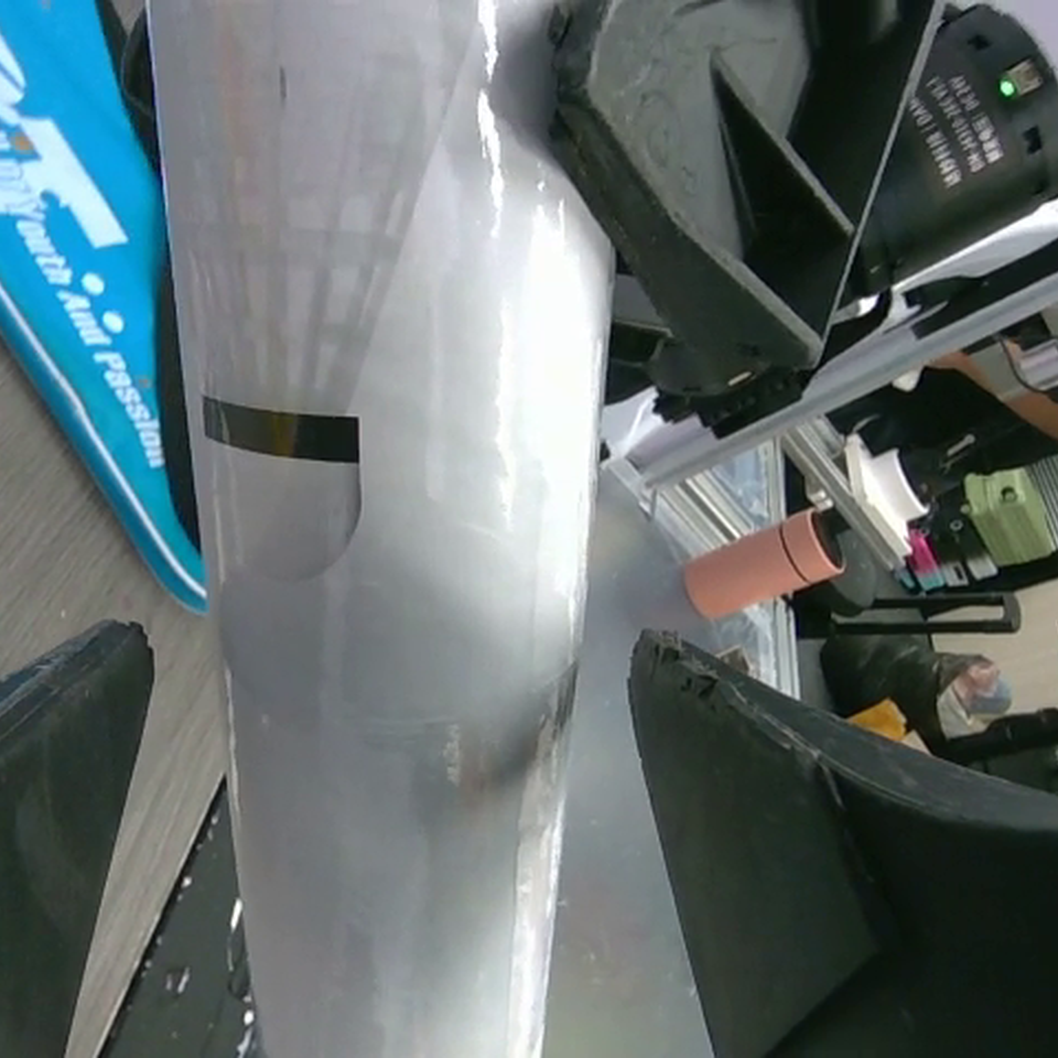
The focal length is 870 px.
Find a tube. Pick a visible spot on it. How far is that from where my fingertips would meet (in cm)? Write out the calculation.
Where the fingertips would meet: pixel (386, 639), depth ≈ 14.9 cm
Tube: pixel (395, 270), depth ≈ 9.9 cm
Ahead = object depth - fingertip depth = 9.9 - 14.9 = -5.0 cm
Right of the fingertips ≈ 0.2 cm
Down from the fingertips ≈ -4.8 cm
Total distance = √(ahead² + right² + down²) = √((-5.0)² + 0.2² + (-4.8)²) = 6.9 cm
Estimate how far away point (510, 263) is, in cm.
10.2
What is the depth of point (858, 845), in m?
0.075
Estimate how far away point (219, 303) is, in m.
0.107
